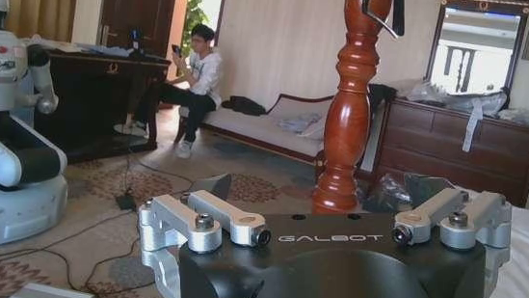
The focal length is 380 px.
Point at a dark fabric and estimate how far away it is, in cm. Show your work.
Position in the image: (244, 105)
Opposite edges: (228, 100), (265, 111)
Size in pixels = sqrt((265 - 228)**2 + (111 - 100)**2) = 39 px
Physical size ~ 42.7 cm
Depth = focal length * physical size / size in pixels = 380 * 42.7 / 39 = 416.1 cm
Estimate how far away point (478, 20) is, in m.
3.295
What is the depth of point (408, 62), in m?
3.577
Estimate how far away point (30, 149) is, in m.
1.724
